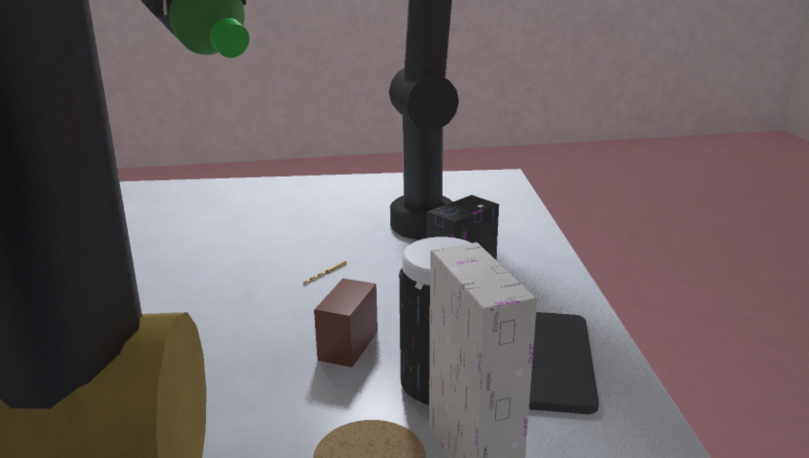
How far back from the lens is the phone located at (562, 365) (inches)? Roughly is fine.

Around 26 in

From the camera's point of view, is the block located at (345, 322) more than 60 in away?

No

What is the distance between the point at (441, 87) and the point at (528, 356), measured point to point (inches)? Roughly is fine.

Around 18 in

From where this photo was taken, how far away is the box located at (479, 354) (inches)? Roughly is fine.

Around 19 in

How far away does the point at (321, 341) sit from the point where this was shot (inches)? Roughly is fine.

Around 27 in

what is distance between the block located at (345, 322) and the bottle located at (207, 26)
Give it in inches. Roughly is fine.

Around 11 in

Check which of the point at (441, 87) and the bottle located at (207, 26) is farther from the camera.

The point at (441, 87)

